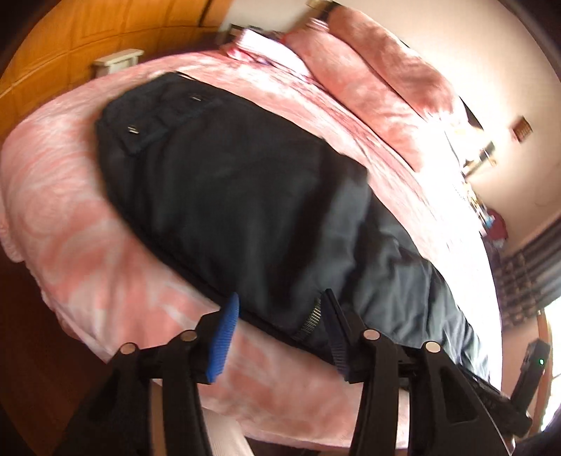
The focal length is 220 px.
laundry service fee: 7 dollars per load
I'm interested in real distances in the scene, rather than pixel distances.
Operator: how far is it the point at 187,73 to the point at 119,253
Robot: Approximately 39.8 cm
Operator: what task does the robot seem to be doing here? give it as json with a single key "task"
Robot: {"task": "handling or folding a black garment laid out on a bed"}
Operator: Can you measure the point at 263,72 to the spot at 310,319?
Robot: Approximately 58.9 cm
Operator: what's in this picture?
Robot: a wide-angle view of a bedroom where a robot's grippers are at the edge of a bed with a black garment spread out on it.
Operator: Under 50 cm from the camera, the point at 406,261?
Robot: Yes
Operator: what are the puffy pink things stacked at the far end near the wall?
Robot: pillows
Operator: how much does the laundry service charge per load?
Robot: 7 dollars
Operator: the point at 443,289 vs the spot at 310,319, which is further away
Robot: The point at 443,289
